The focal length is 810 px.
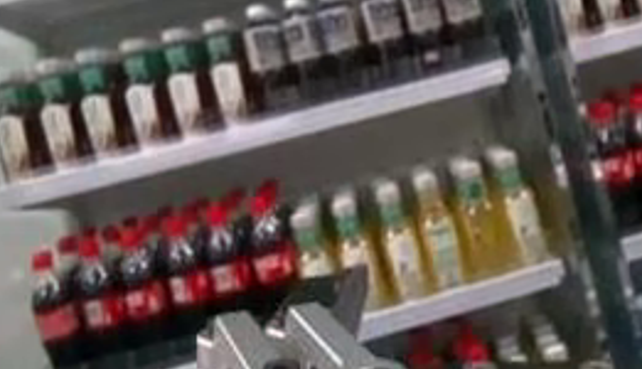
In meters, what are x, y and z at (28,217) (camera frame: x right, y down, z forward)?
(-0.497, 0.050, 1.539)

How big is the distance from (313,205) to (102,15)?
1.952 ft

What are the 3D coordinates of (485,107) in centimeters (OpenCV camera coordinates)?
(34.0, -15.8, 163.4)

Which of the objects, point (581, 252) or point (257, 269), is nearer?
point (581, 252)

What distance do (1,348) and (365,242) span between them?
22.79 inches

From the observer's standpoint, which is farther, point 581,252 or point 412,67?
point 412,67

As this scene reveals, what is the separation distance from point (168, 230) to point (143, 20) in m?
0.480

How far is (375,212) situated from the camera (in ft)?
4.776

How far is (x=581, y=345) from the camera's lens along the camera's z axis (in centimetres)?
135.2

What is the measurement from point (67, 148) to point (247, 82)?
310mm

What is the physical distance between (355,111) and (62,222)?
69.3 cm

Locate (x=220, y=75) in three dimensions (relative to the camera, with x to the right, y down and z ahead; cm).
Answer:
(-16.4, -18.7, 140.2)

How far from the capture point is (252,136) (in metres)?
1.385

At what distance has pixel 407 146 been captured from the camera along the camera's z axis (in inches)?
66.25

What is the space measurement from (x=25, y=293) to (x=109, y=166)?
0.252 m

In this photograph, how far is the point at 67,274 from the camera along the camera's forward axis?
4.735 ft

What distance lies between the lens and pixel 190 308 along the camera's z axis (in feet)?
4.634

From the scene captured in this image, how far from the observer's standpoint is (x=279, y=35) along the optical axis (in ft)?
4.585

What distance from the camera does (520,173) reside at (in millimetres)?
1418

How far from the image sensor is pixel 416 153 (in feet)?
5.514
